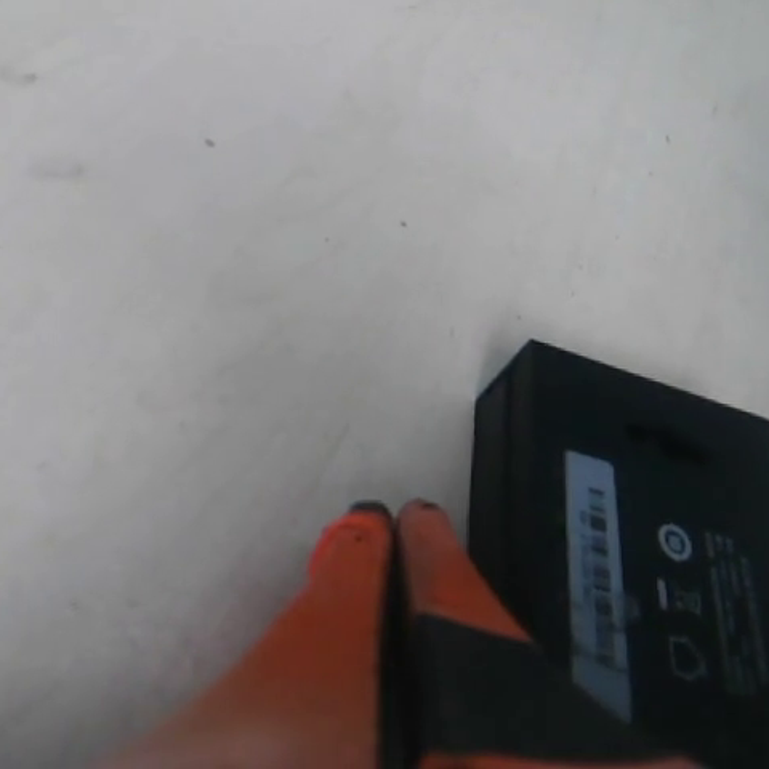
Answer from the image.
required lateral move for the black network box near (633, 535): Right
